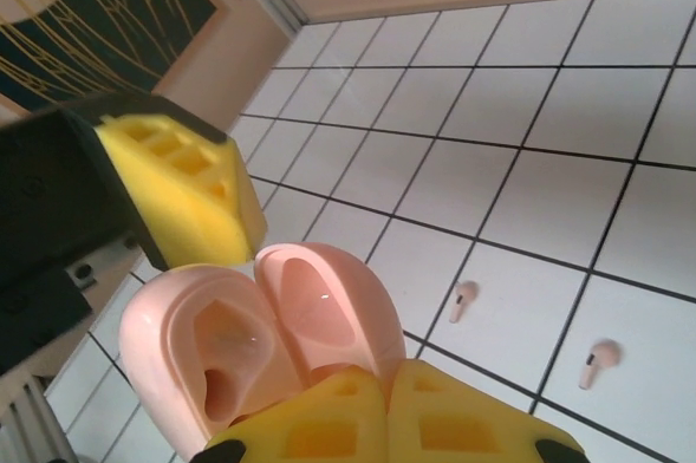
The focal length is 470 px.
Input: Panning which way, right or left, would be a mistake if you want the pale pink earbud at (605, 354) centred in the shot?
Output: left
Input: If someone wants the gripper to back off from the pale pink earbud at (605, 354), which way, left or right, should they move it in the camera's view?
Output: left
